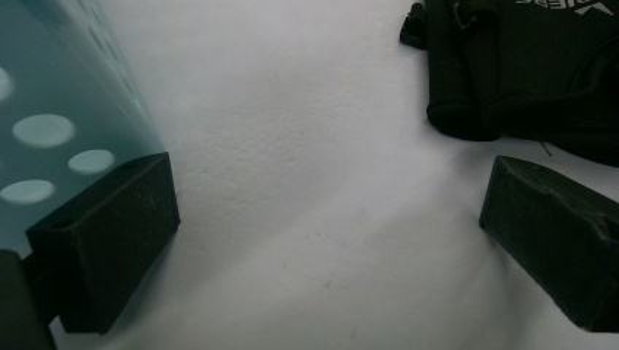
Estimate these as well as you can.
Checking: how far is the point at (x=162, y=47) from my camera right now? Looks like 12.3 cm.
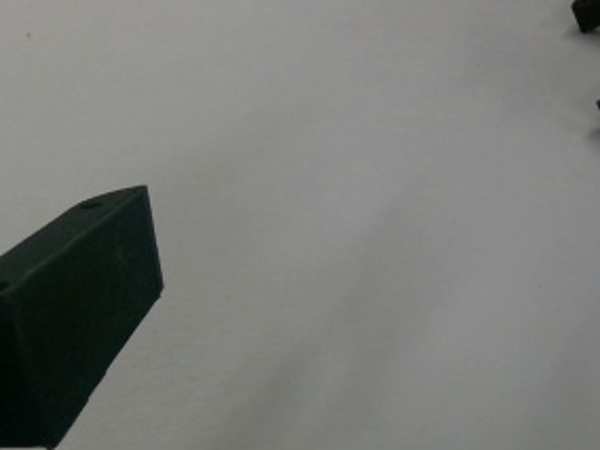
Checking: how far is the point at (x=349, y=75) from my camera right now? Looks like 23.9 cm.
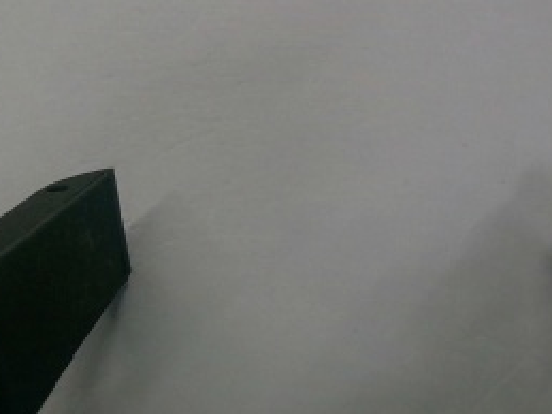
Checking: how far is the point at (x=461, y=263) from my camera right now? Looks like 9.7 cm.
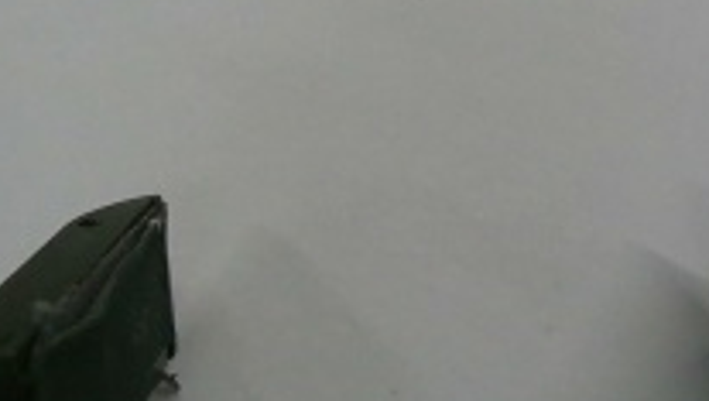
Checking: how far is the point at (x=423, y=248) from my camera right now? Looks like 13.3 cm.
